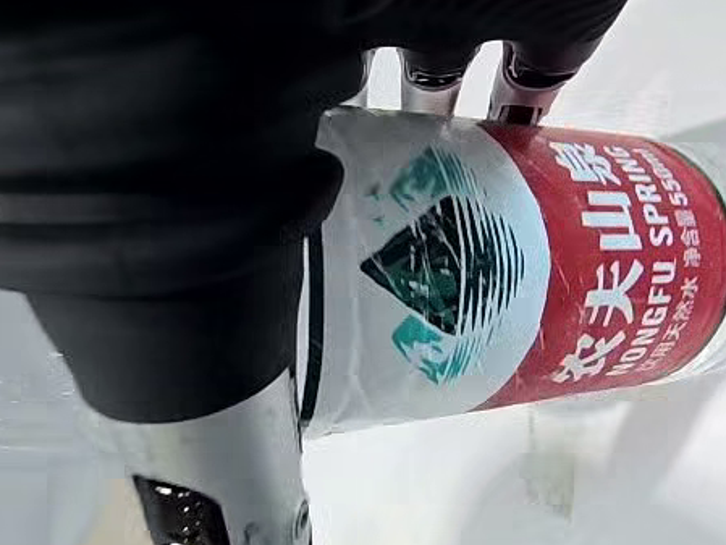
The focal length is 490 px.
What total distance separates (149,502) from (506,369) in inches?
2.47

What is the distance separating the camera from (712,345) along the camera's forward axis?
12.2cm

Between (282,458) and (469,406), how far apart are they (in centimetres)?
4.2

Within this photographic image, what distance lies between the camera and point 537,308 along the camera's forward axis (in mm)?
87

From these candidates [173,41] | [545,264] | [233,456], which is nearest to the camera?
[173,41]

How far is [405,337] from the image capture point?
0.078 meters

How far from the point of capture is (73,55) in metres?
0.041

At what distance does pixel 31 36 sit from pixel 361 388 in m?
0.063

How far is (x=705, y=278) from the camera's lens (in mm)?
107

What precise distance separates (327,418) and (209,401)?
29 millimetres

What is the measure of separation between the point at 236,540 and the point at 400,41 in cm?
7.6

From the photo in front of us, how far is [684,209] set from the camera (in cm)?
10.5

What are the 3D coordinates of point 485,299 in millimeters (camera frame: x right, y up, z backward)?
(20, -5, -82)

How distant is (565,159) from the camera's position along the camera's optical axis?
0.099m

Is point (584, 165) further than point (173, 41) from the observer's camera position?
Yes

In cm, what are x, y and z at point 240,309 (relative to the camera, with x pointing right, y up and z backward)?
(-1.4, -0.4, -5.6)

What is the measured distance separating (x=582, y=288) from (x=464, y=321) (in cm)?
2.7

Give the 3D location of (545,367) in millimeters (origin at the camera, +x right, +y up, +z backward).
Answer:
(35, -19, -96)

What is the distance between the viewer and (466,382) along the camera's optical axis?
88 millimetres

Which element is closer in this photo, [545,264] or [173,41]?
[173,41]

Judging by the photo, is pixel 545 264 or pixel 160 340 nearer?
pixel 160 340

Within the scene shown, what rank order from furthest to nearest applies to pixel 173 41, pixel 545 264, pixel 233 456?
pixel 545 264, pixel 233 456, pixel 173 41

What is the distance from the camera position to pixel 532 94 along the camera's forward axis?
11.3 cm
